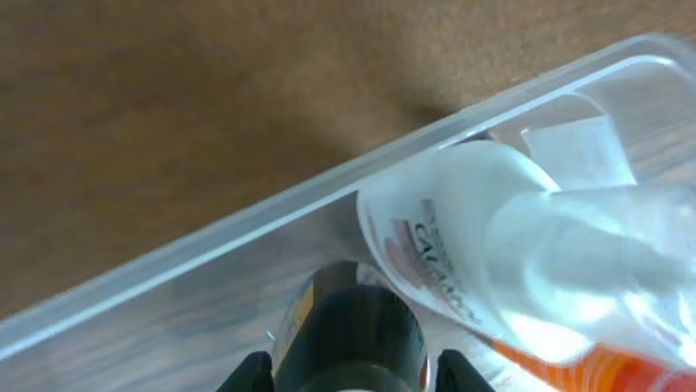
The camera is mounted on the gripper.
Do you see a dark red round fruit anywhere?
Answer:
Nope.
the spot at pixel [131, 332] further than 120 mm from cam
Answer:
Yep.
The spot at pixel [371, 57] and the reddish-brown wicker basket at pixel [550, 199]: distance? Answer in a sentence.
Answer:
I don't see any reddish-brown wicker basket in this image.
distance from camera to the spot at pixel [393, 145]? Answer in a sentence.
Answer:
The distance between the lens and the spot at pixel [393, 145] is 221 mm.
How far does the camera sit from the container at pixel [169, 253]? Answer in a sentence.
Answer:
From the viewpoint of this photo, the container at pixel [169, 253] is 203 mm away.
